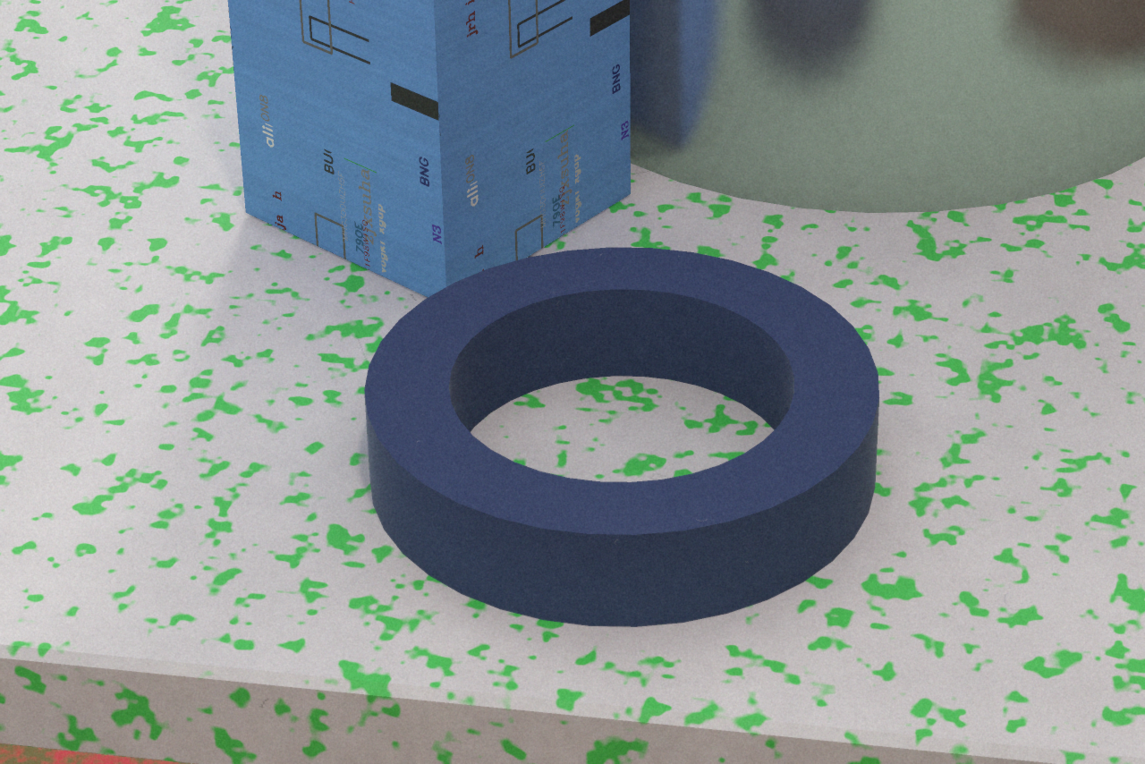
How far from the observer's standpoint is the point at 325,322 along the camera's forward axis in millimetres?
756

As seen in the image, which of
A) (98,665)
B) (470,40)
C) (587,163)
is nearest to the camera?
(98,665)

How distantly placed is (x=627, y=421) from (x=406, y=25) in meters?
0.105

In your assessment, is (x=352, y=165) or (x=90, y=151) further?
(x=90, y=151)

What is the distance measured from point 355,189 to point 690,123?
0.091 metres

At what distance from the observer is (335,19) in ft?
2.430

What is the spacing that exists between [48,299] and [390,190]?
0.089 m

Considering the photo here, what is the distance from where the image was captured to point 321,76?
753 mm

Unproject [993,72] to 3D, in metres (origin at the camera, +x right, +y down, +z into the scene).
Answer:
(0.104, -0.076, 0.774)

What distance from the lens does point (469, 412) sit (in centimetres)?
71.4

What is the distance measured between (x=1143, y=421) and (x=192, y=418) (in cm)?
21.8

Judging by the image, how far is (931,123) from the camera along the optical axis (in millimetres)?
780

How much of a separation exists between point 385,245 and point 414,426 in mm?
99

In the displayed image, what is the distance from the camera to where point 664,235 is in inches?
31.00

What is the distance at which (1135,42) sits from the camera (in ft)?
2.592

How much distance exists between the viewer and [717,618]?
0.659 meters

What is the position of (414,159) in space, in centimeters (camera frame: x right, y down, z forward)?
(-3.7, -5.3, 74.4)

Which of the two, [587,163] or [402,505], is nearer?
[402,505]

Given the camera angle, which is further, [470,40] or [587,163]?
[587,163]

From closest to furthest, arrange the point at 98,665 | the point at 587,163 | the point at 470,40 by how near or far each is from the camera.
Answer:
1. the point at 98,665
2. the point at 470,40
3. the point at 587,163

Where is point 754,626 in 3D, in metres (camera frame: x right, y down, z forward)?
(0.038, 0.051, 0.656)

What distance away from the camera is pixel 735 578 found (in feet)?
2.152

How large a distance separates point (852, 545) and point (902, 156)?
0.466 ft
